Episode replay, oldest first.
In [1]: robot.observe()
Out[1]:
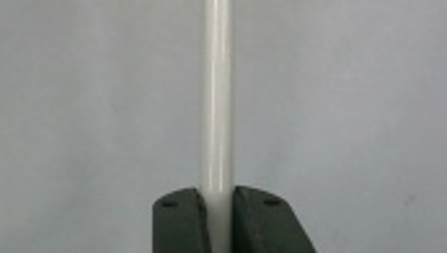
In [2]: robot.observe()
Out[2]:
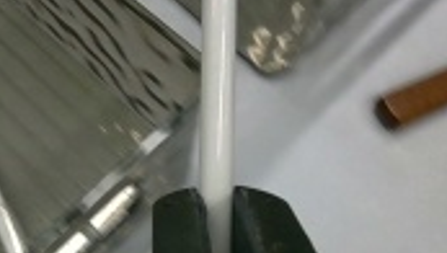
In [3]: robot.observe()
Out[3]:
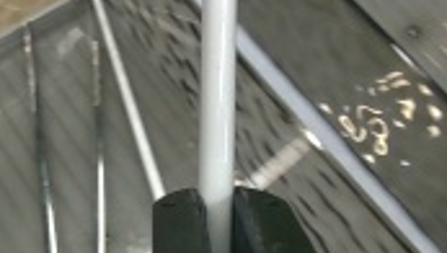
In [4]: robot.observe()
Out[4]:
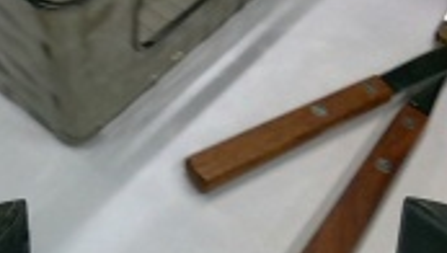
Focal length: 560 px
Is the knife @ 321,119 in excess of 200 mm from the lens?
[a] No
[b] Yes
b
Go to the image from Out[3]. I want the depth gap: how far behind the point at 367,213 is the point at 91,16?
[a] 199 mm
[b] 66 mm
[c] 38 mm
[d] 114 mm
d
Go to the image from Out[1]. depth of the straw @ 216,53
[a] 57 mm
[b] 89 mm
b
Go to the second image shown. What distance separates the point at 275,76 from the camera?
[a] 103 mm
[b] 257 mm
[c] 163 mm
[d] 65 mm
b
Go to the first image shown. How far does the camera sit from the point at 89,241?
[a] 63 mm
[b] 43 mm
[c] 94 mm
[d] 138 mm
d
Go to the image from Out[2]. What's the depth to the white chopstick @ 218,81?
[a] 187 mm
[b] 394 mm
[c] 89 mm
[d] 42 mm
c
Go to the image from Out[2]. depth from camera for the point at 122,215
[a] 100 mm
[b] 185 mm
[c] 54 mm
b
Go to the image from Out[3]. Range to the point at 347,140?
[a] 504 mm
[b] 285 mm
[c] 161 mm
b
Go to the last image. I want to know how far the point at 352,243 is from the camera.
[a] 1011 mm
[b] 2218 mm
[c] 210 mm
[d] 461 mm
c
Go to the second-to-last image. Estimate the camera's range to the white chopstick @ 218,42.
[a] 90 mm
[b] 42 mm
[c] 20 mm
a
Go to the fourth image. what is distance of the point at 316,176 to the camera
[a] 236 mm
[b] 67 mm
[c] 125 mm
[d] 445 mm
a
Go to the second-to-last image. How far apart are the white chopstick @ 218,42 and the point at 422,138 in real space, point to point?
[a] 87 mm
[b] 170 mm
b
